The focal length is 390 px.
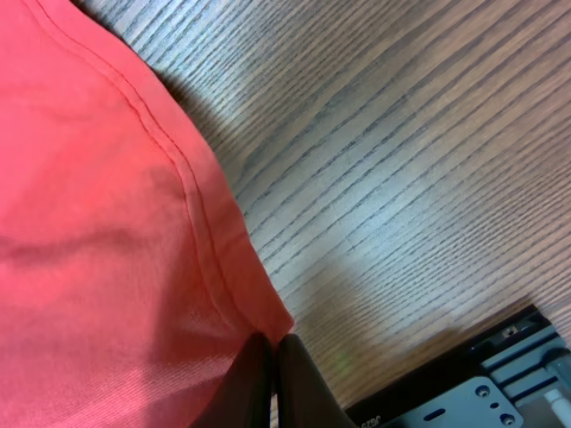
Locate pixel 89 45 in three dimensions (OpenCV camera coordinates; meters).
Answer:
(-0.088, -0.076, 0.170)

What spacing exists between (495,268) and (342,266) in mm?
99

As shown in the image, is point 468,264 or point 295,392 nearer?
point 295,392

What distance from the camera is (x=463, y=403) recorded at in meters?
0.263

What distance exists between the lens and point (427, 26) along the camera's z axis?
0.599 feet

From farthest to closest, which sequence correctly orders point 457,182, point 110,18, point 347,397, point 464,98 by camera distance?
point 347,397, point 457,182, point 464,98, point 110,18

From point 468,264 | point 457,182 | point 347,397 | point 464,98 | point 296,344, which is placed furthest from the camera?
point 347,397

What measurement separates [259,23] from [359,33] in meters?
0.047

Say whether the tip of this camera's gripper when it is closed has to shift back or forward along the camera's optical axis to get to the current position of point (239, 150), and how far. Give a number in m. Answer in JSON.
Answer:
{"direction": "forward", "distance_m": 0.108}

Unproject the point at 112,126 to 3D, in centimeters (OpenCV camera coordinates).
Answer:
(-8.2, -4.1, 17.9)

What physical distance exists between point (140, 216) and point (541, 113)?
21.3cm

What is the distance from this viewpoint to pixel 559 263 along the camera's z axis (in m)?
0.251

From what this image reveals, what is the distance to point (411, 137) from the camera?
0.677ft

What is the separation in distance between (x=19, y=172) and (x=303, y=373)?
0.183 meters

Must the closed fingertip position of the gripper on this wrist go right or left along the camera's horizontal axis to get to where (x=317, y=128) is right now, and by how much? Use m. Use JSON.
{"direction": "right", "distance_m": 0.020}

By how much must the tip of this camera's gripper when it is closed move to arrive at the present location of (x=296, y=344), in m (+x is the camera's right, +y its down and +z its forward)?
(0.006, -0.006, -0.011)

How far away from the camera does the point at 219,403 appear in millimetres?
60

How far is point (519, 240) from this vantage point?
0.241 m

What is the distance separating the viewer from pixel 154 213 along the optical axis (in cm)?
18.5

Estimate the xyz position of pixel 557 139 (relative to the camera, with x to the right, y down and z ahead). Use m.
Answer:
(0.147, -0.040, 0.212)

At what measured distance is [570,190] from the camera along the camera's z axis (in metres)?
0.227

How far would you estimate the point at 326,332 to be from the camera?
26.4 cm

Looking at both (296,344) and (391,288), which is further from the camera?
(391,288)

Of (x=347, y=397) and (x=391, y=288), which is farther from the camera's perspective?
(x=347, y=397)

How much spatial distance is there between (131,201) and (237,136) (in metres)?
0.062

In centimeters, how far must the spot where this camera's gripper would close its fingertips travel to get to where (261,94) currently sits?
13.5

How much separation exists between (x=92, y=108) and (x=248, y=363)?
153 mm
